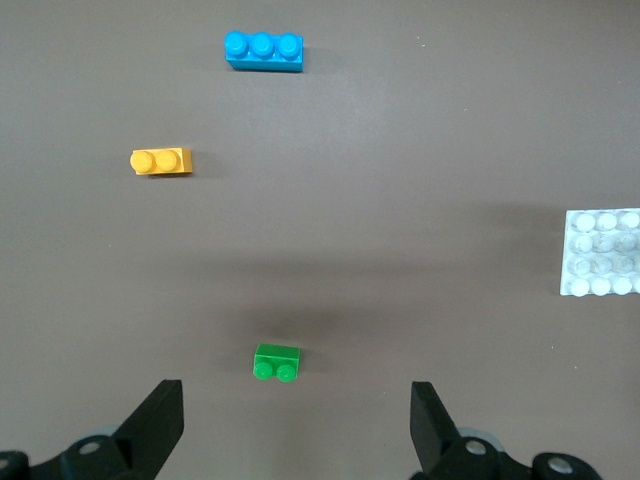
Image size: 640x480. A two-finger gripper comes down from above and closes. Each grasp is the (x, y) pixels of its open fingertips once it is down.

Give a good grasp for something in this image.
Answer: [[276, 379], [278, 341]]

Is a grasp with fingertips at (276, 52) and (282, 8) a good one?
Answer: No

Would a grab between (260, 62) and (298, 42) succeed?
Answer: No

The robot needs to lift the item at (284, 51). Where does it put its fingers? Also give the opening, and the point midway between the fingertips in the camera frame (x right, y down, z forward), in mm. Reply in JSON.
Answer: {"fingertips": [[268, 21], [268, 83]], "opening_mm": 75, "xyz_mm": [-69, -242, 487]}

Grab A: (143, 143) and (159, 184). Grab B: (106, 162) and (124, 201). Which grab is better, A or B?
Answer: A

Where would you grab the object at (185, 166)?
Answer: [[161, 141], [166, 181]]

